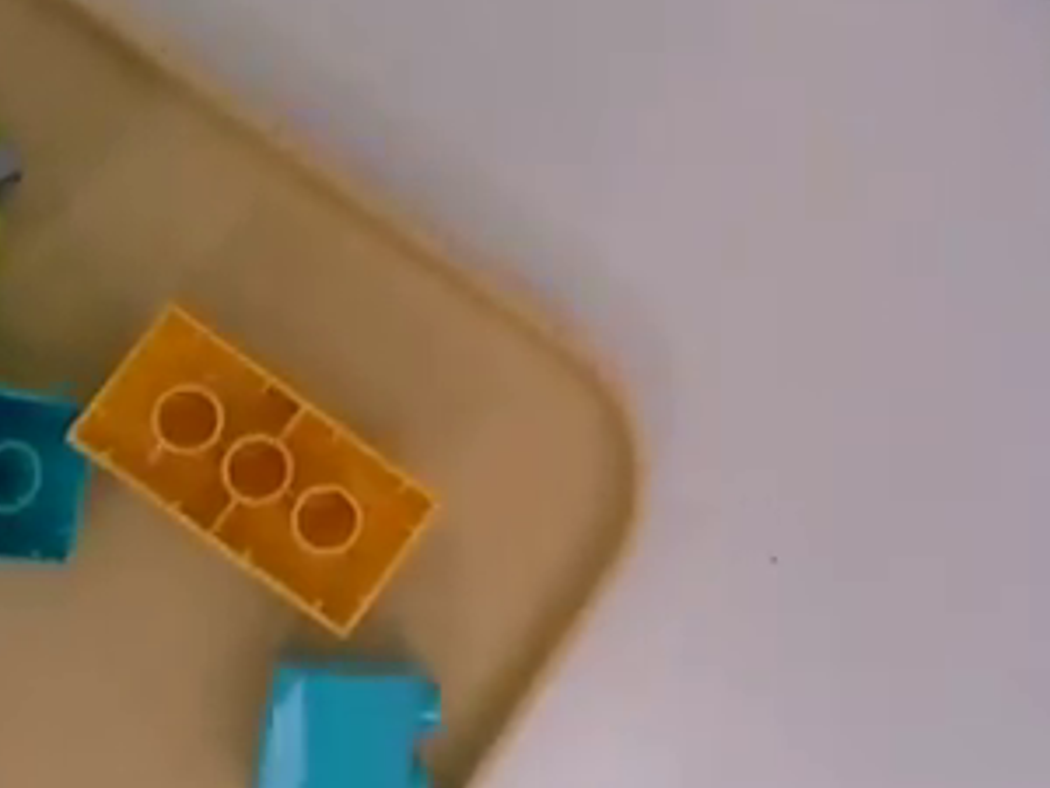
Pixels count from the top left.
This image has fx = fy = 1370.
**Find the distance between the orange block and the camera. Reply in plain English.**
The distance between the lens and the orange block is 262 millimeters.

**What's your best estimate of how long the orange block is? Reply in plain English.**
The object referred to as the orange block is roughly 65 millimeters long.

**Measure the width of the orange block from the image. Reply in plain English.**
To grasp the orange block, the gripper must open about 33 millimeters.

